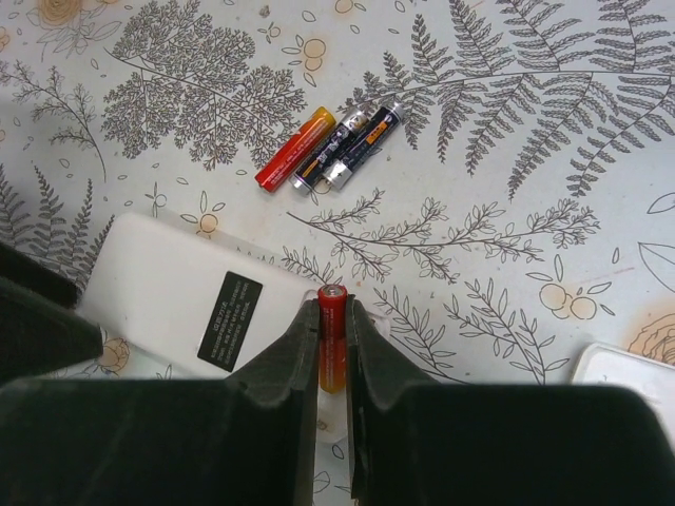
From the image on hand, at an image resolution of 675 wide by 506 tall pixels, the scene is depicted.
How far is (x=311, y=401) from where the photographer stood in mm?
104

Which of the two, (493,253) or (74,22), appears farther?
(74,22)

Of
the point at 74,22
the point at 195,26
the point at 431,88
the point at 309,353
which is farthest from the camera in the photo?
the point at 74,22

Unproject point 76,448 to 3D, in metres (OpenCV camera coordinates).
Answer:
(-0.020, 0.014, 0.031)

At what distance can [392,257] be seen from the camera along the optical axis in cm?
16.8

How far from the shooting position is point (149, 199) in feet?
0.684

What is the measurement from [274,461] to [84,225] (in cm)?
21.1

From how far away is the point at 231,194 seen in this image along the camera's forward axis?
0.638ft

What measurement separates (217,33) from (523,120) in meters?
0.156

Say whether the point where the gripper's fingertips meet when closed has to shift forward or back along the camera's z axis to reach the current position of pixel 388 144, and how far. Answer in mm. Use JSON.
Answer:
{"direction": "forward", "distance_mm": 26}

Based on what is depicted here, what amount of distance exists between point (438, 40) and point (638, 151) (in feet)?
0.294

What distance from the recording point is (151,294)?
0.179m

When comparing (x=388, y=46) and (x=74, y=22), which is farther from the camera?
(x=74, y=22)

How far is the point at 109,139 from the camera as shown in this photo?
0.222 m

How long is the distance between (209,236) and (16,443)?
169mm

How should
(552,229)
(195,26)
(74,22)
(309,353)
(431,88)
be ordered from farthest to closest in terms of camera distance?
(74,22), (195,26), (431,88), (552,229), (309,353)

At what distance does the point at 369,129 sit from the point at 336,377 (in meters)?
0.099

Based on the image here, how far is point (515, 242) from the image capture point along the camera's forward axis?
0.155 meters

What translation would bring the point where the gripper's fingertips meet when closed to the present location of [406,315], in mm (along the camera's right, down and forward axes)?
(28, 4, 14)

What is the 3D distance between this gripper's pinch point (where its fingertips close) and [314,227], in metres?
0.045

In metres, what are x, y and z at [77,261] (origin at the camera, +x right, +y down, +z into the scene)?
(-0.137, 0.002, 0.217)

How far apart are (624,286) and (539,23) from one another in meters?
0.108

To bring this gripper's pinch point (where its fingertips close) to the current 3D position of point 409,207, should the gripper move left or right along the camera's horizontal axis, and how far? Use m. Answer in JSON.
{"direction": "right", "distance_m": 0.031}

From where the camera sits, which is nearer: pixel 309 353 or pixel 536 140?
pixel 309 353

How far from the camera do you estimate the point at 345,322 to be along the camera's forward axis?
0.440 feet

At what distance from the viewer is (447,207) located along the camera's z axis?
6.48 inches

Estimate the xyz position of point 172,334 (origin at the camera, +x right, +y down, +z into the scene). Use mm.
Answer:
(-69, 32, 172)
